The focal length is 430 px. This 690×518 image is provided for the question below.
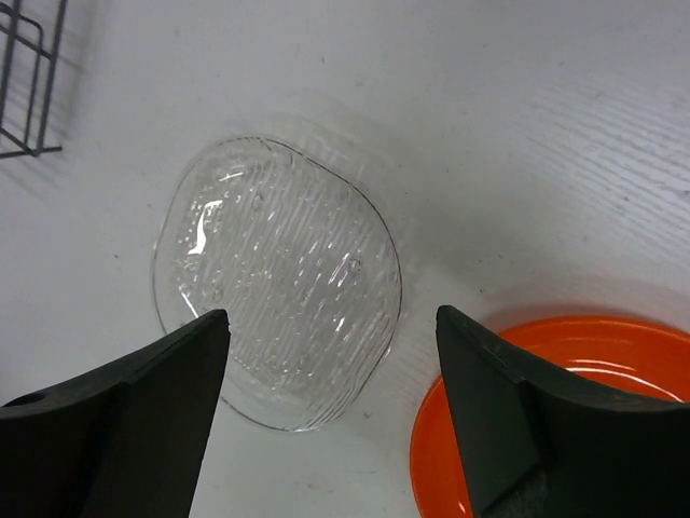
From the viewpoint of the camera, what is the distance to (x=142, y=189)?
0.267 m

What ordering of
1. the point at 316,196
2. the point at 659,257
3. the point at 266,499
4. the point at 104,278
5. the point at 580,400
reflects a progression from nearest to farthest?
the point at 580,400, the point at 659,257, the point at 316,196, the point at 266,499, the point at 104,278

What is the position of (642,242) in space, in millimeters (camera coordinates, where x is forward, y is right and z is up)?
(162, 114, 8)

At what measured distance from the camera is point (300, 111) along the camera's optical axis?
21.3 centimetres

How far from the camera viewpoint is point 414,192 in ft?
0.643

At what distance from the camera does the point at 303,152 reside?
216 mm

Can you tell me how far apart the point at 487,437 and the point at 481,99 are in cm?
13.8

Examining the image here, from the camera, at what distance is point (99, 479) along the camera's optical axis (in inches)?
2.83

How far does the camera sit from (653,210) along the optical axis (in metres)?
0.159

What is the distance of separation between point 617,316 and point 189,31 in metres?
0.252

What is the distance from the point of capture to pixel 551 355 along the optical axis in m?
0.176

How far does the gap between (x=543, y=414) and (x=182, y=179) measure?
0.775 feet

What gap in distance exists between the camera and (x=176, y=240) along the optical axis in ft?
0.857

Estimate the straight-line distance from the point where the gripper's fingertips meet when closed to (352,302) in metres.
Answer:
0.070

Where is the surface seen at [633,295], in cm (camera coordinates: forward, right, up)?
(16.6, 11.3, -1.3)

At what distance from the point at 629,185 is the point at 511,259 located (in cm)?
5.2

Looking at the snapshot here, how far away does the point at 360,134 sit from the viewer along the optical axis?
0.202 meters

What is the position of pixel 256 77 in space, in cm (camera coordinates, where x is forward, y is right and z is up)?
(22.1, -4.7, 9.6)

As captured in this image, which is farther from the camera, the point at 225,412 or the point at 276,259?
the point at 225,412

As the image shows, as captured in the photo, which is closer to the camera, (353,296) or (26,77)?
(353,296)

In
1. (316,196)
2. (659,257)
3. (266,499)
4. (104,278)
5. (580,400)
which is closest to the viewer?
(580,400)

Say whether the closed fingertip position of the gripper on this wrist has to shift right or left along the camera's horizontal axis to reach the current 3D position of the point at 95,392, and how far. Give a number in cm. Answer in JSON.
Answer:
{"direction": "left", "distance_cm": 4.1}

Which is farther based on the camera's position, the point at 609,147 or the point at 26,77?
the point at 26,77

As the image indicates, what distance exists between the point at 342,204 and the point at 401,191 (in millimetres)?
31

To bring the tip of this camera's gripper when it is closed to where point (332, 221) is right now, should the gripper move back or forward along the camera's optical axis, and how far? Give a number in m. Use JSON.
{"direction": "forward", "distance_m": 0.066}

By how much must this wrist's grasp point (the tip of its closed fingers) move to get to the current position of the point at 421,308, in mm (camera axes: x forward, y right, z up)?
(54, 40, -3)

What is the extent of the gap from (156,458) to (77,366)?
287 mm
